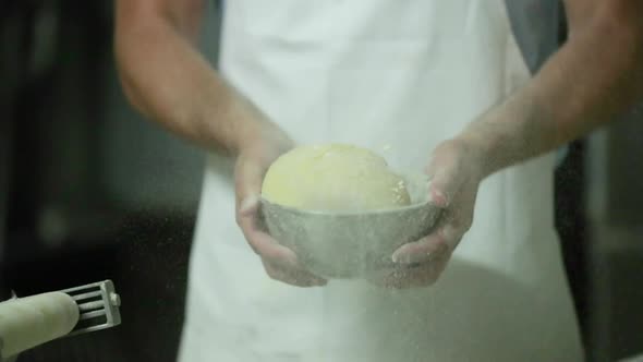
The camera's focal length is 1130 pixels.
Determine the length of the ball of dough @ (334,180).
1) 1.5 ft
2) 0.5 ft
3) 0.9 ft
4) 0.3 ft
2
